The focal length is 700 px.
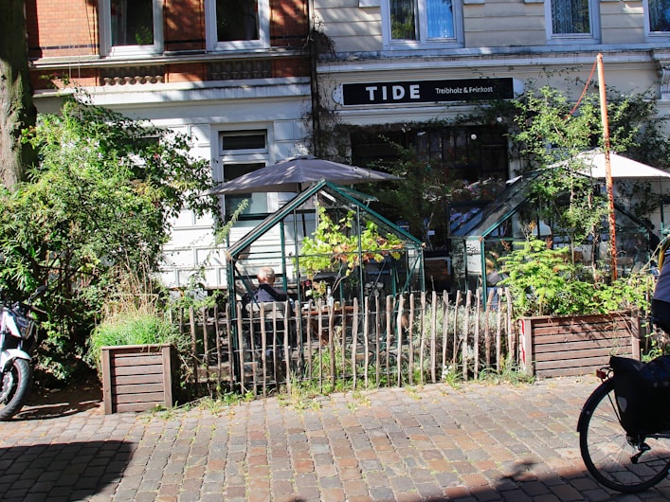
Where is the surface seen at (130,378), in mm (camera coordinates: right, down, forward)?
(-1841, 1147, 6543)

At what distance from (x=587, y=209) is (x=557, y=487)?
4.86 meters

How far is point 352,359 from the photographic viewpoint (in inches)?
268

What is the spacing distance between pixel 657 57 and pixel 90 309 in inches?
416

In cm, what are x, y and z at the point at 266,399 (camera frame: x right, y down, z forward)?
(-63, 139, 671)

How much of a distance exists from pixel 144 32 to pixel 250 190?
5.38 m

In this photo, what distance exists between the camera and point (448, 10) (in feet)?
42.4

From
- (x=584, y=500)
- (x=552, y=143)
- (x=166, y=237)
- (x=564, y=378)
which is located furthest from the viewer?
(x=552, y=143)

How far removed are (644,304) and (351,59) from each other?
7.33m

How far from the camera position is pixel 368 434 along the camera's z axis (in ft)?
18.2

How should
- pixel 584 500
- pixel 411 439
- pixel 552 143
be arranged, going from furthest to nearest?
pixel 552 143 → pixel 411 439 → pixel 584 500

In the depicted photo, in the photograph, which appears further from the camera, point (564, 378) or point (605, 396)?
point (564, 378)

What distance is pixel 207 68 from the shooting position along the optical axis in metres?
12.8

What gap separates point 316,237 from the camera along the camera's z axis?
8.12m

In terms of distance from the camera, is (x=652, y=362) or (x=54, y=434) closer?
(x=652, y=362)

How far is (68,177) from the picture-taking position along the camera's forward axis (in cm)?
747

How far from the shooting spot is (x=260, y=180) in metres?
9.18

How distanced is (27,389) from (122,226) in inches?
73.5

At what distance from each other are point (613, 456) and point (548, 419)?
1.41 m

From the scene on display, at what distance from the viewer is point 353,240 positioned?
25.7 ft

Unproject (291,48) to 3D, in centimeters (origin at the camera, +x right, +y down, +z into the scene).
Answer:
(-78, -364, 1261)

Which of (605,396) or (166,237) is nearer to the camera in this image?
(605,396)

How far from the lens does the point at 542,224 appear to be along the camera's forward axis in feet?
29.8
